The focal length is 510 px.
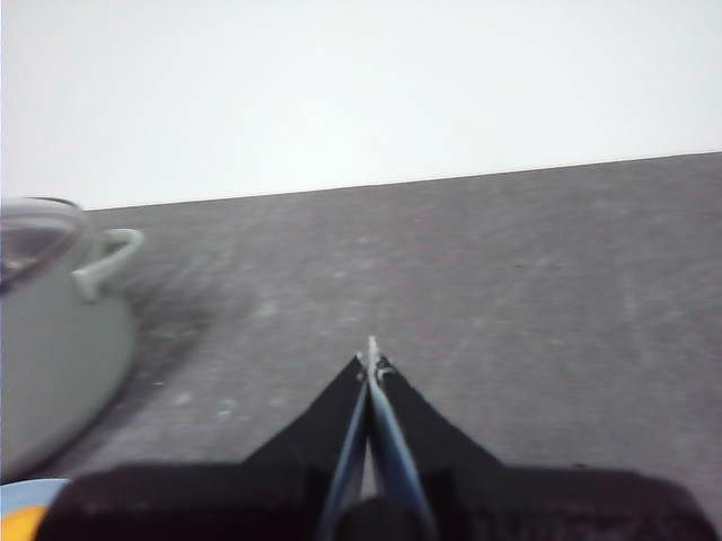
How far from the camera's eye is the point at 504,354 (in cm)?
39.8

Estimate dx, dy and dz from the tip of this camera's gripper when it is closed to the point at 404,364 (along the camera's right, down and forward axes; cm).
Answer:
(2.7, 5.0, 26.9)

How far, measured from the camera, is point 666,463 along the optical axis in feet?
0.97

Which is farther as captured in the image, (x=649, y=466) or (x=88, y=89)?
(x=88, y=89)

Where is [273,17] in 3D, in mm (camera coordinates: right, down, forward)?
(-128, -334, 677)

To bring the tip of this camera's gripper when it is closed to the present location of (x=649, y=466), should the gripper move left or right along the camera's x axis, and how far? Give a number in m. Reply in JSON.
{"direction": "right", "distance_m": 0.162}

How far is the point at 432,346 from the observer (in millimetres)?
418

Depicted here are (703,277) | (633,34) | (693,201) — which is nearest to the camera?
(703,277)

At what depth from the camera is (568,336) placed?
0.41 m

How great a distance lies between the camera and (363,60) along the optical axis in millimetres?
693

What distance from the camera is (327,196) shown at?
0.76 meters

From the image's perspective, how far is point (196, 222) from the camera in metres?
0.73

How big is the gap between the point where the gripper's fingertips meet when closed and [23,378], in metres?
0.28

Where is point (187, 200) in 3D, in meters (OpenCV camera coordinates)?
(-0.292, -0.111, 0.818)

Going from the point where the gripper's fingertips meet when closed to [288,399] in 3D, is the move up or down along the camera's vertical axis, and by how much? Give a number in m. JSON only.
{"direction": "down", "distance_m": 0.073}

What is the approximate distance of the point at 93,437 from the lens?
0.37 metres

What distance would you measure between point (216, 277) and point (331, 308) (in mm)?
162

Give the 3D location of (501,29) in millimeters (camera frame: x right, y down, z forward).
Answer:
(169, -309, 660)

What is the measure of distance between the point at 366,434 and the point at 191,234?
2.063ft

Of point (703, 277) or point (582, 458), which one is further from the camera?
point (703, 277)

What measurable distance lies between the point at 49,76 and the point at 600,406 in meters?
0.82

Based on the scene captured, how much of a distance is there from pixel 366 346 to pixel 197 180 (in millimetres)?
501

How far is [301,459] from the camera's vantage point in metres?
0.08

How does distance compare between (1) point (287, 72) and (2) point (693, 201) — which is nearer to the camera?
(2) point (693, 201)

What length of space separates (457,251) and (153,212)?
0.49 meters

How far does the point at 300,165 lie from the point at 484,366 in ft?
1.60

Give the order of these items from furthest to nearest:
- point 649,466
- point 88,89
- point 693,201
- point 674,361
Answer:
point 88,89 → point 693,201 → point 674,361 → point 649,466
